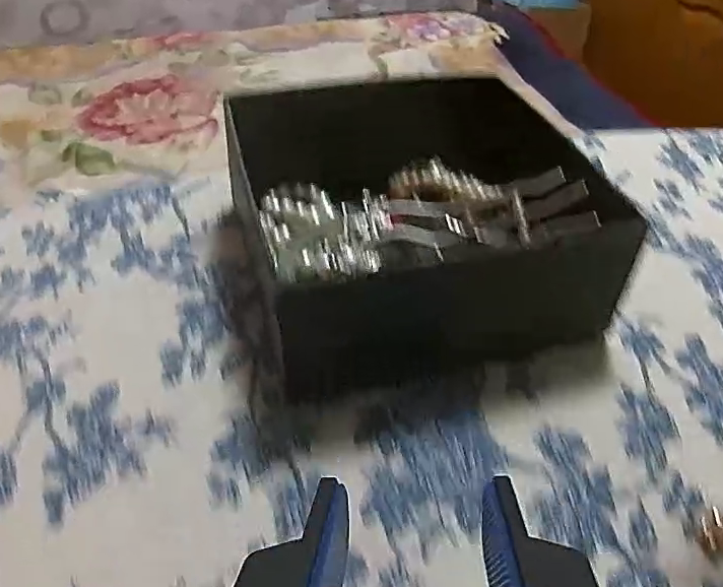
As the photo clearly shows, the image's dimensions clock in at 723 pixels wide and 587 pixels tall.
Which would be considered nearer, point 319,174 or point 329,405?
point 329,405

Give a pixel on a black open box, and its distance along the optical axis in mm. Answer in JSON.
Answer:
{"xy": [470, 331], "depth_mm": 204}

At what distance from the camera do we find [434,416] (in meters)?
0.205

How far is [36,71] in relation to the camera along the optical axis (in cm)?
110.7

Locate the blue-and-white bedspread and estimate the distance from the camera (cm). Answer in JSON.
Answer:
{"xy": [11, 422], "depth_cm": 19.6}

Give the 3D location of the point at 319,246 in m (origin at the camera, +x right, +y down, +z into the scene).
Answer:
(-0.017, -0.019, 0.245)

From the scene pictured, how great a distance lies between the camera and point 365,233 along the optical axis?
242 millimetres

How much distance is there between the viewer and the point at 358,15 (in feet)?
6.713

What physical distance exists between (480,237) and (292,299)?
9.6 centimetres

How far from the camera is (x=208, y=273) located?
25.6 centimetres

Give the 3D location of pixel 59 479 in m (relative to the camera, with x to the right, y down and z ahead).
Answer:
(-0.100, 0.058, 0.181)

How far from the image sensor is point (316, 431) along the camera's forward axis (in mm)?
200

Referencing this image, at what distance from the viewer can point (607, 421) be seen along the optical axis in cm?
20.4

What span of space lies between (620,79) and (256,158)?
5.763 ft

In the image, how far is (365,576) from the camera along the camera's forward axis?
162 millimetres

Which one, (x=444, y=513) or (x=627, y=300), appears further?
(x=627, y=300)

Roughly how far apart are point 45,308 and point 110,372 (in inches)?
2.07

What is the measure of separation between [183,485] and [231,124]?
13.6 cm

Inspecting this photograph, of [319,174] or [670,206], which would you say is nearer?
[319,174]

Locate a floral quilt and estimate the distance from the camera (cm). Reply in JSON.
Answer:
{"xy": [92, 108], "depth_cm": 102.6}
